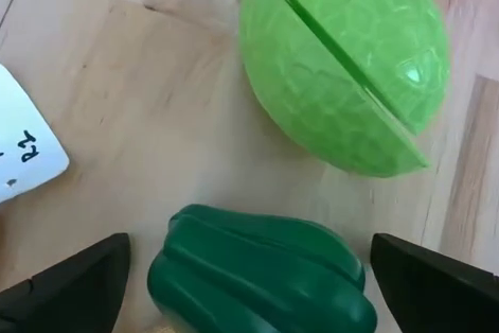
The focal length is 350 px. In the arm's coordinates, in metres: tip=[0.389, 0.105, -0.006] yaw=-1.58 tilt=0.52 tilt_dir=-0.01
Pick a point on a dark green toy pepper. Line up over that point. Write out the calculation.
Dark green toy pepper: at (261, 292)
Going straight down, the gripper lands at: (260, 248)
Offset right in the image ≈ -0.003 m
Offset up in the image ≈ -0.009 m
Image right, in the arm's axes = (cos(yaw), sin(yaw)) = (cos(-1.58), sin(-1.58)) = (-0.009, -1.000)
Image up, in the arm's axes = (-sin(yaw), cos(yaw)) = (1.000, -0.009)
Move = offset right × image right + offset up × image up = -0.003 × (-0.009, -1.000) + (-0.009) × (1.000, -0.009) = (-0.009, 0.003) m
New position = tip + move = (0.389, 0.105) + (-0.009, 0.003) = (0.380, 0.108) m
Length of the move = √((-0.009)² + 0.003²) = 0.009 m
Already lined up (within 0.02 m)? 0.009 < 0.02, so yes
